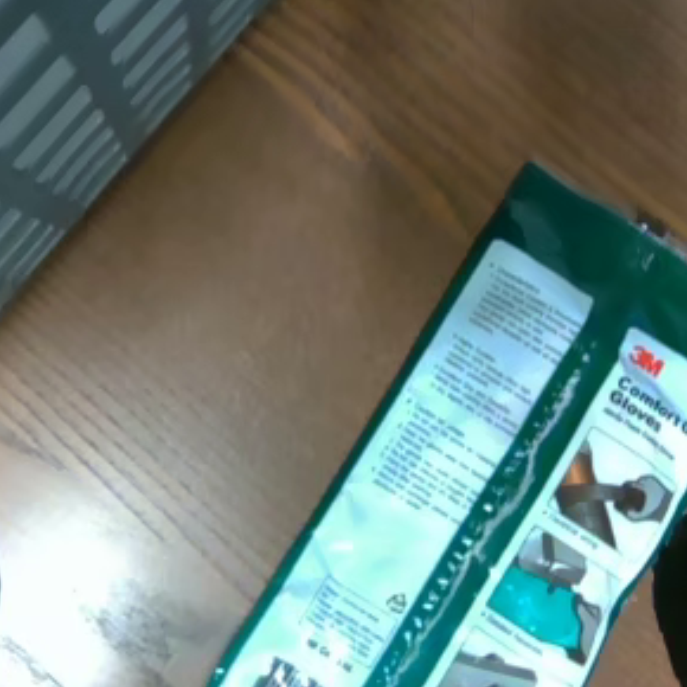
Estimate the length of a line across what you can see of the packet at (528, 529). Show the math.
Actual size: about 12.9 cm
Edge pixels: (365, 431), (629, 590)
Size in pixels = sqrt((629 - 365)^2 + (590 - 431)^2) = 308 px
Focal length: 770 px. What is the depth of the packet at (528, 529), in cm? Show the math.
Distance from the camera = focal length * actual size / size in pixels = 770 * 12.9 / 308 = 32.2 cm
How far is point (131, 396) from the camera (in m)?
0.330
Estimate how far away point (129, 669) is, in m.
0.320
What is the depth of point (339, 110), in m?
0.347
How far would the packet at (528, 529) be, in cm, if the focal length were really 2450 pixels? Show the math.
Distance from the camera = focal length * actual size / size in pixels = 2450 * 12.9 / 308 = 102.6 cm
